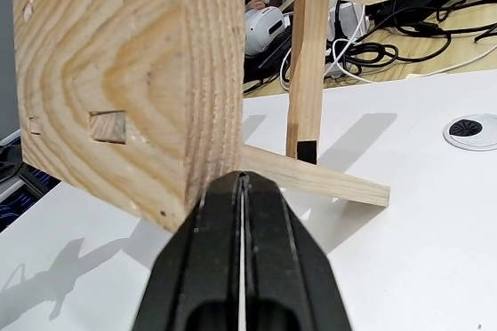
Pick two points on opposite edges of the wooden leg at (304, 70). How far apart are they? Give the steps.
Physical span ≈ 2.2 cm
Edges: (290, 70), (322, 72)
Span in pixels = sqrt((322 - 290)^2 + (72 - 70)^2) = 32 px
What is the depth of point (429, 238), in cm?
21.3
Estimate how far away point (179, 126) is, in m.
0.097
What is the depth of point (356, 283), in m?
0.211
